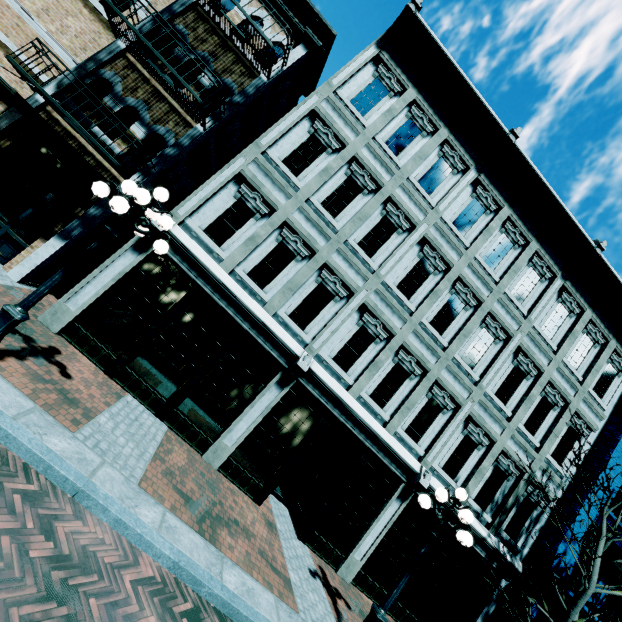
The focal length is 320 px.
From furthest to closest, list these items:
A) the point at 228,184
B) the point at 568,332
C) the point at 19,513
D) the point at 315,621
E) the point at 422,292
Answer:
the point at 568,332, the point at 422,292, the point at 228,184, the point at 315,621, the point at 19,513

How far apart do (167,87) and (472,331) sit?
11.9m

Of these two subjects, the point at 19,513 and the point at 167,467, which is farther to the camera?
the point at 167,467

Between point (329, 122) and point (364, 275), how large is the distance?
15.2ft

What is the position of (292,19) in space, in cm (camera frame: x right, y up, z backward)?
(-59, 935, -1012)

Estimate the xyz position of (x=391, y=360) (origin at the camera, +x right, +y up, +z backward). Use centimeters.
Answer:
(246, -149, -979)

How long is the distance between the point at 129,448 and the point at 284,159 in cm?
802

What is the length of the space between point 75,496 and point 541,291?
13774 millimetres

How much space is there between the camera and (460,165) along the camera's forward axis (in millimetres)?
10573

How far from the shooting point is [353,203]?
961cm

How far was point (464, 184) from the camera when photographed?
10520 millimetres

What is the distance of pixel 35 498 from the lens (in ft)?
12.3

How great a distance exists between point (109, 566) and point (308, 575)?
5.24 meters

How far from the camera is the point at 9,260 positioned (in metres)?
8.23

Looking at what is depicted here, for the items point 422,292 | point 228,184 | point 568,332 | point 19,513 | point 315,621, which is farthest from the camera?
point 568,332

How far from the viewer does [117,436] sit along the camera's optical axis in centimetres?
587

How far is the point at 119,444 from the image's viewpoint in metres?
5.71

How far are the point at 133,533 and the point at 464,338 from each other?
9643mm

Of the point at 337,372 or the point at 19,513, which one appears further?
the point at 337,372

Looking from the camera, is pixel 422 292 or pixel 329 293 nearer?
pixel 329 293

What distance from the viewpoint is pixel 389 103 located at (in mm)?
10103

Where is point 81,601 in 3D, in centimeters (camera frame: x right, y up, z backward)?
(-229, -289, -322)

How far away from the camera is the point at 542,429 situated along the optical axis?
11.2 metres
